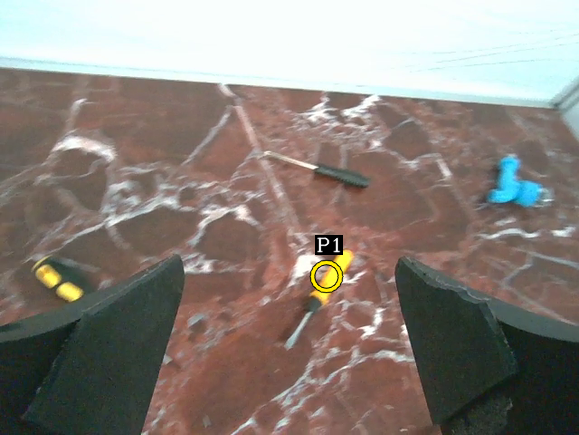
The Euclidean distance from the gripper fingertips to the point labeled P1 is 24.4 centimetres.
